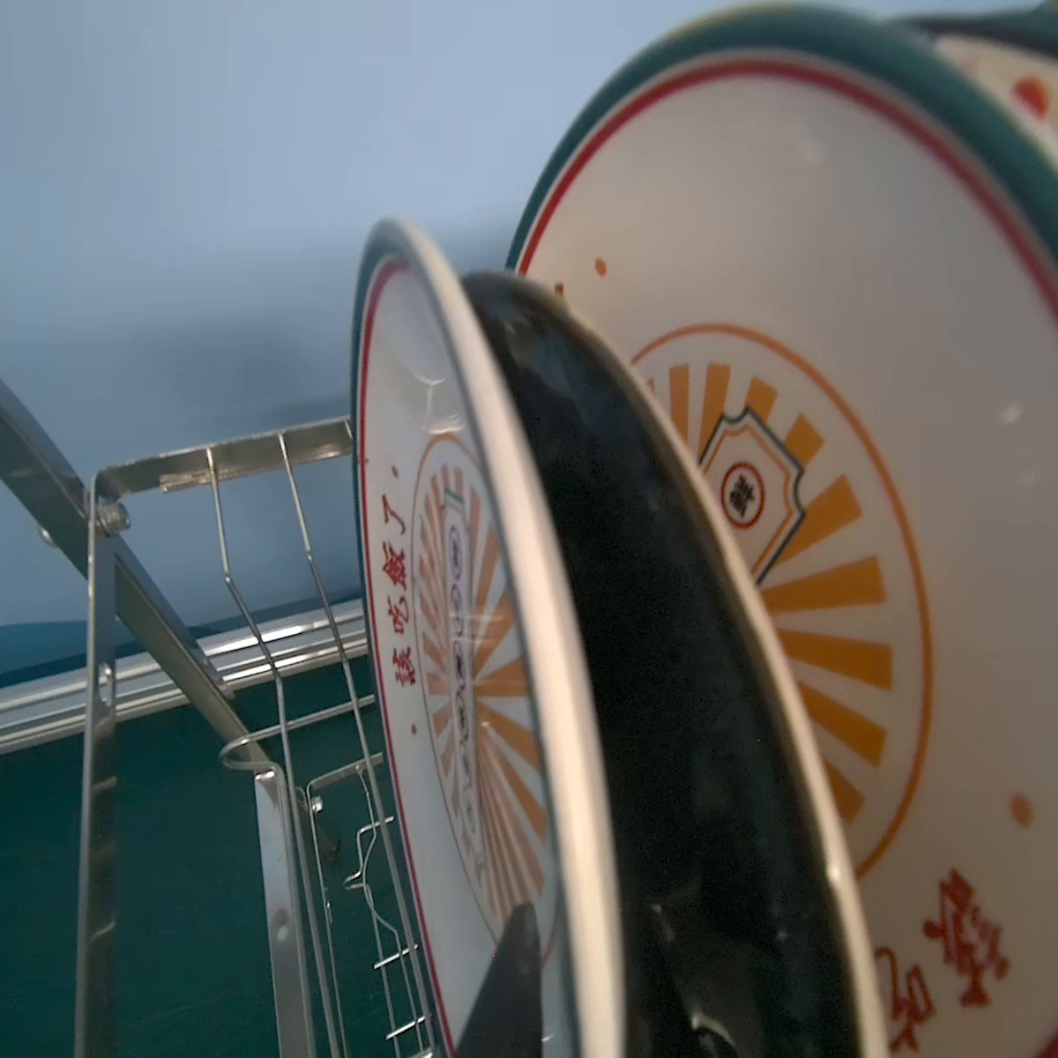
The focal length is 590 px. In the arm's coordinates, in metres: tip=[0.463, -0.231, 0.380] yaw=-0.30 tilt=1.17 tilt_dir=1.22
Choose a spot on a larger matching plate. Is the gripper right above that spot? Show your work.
Larger matching plate: at (927, 368)
Going straight down, the gripper lands at: (572, 906)
Gap right in the picture: about 0.038 m
Gap up in the picture: about 0.045 m
Picture right, in the arm's axes = (cos(yaw), sin(yaw)) = (cos(-0.30), sin(-0.30)) = (0.955, -0.296)
Picture up, in the arm's axes = (-sin(yaw), cos(yaw)) = (0.296, 0.955)
Move = gap right * picture right + gap up * picture up = 0.038 * (0.955, -0.296) + 0.045 * (0.296, 0.955) = (0.050, 0.032) m
Goal = tip + move = (0.463, -0.231) + (0.050, 0.032) = (0.513, -0.199) m
Length of the move = sqrt(0.050^2 + 0.032^2) = 0.059 m
Lined up (within 0.02 m)? 0.059 >= 0.02, so no
